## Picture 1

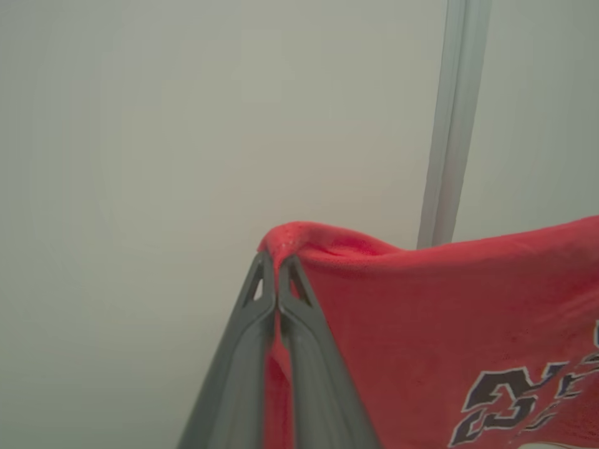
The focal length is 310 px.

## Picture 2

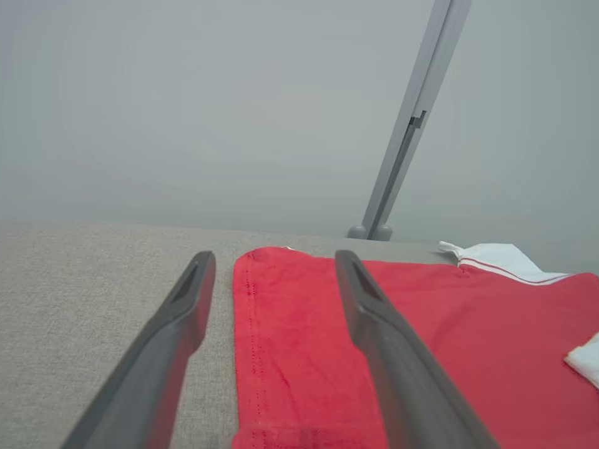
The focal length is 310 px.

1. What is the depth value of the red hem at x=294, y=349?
about 8.3 inches
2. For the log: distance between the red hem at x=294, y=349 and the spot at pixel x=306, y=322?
about 1.2 inches
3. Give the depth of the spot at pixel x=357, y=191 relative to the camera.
about 26.3 inches
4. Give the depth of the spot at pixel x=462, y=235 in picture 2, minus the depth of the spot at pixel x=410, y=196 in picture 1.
12.4 inches
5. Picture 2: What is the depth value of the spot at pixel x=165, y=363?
about 2.5 inches
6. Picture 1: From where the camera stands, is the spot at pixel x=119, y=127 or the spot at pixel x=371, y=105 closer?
the spot at pixel x=119, y=127
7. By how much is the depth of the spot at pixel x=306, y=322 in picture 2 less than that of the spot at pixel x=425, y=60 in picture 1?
7.0 inches
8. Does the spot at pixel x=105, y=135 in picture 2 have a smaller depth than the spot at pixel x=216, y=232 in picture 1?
no
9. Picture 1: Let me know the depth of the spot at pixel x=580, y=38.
about 17.8 inches
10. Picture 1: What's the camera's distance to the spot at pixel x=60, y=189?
about 12.5 inches
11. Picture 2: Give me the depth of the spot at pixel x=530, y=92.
about 24.8 inches
